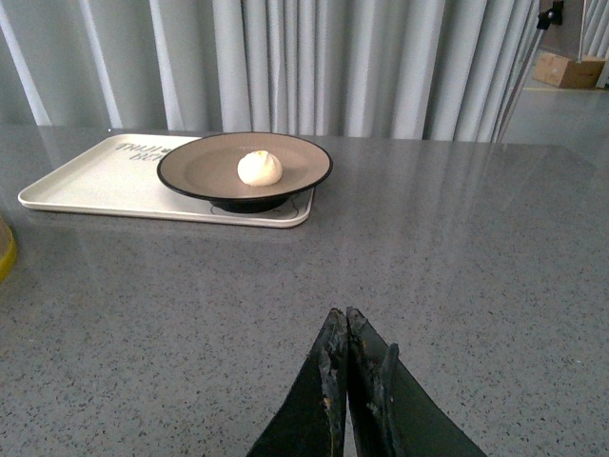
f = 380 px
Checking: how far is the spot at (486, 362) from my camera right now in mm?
That's 290 mm.
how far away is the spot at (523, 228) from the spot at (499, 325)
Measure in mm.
About 192 mm.
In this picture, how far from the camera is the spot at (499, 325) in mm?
Roughly 324 mm from the viewpoint.
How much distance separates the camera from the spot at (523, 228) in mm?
Estimated at 462 mm.
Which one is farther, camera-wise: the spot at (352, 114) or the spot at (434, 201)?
The spot at (352, 114) is further.
